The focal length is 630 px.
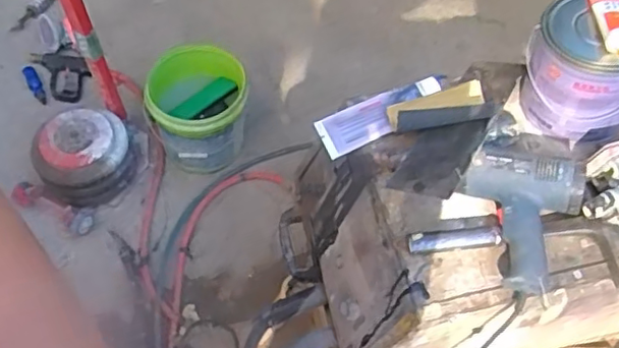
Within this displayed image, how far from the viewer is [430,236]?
0.806 m

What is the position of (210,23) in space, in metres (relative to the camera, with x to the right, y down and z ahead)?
(-0.309, -0.468, 1.949)

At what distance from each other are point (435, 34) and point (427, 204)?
4.387 feet

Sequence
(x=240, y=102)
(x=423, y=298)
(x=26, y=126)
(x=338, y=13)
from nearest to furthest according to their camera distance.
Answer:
(x=423, y=298)
(x=240, y=102)
(x=26, y=126)
(x=338, y=13)

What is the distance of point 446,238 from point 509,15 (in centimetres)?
160.8

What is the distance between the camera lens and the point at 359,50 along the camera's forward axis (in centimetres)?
200.4

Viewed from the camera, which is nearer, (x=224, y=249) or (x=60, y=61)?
(x=224, y=249)

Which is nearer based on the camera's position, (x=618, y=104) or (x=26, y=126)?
(x=618, y=104)

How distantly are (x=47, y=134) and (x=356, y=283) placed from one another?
103.4 cm

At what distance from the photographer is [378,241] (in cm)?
85.7

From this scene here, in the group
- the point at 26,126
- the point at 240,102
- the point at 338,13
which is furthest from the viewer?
the point at 338,13

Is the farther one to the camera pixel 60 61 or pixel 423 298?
pixel 60 61

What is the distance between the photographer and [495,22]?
82.66 inches

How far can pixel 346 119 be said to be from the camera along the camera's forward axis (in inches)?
37.36

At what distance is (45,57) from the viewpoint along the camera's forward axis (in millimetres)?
1881

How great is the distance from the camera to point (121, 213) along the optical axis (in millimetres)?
1666

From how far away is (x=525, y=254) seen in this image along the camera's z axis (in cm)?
76.0

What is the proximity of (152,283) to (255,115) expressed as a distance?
57.9cm

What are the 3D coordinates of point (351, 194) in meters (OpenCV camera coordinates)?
(0.062, 0.031, 0.925)

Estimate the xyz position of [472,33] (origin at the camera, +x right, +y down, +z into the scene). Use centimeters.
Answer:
(54.1, -46.7, 207.1)

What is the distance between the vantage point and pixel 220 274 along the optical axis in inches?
62.12

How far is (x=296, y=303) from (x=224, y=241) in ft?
2.127

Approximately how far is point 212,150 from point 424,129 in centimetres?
85.2
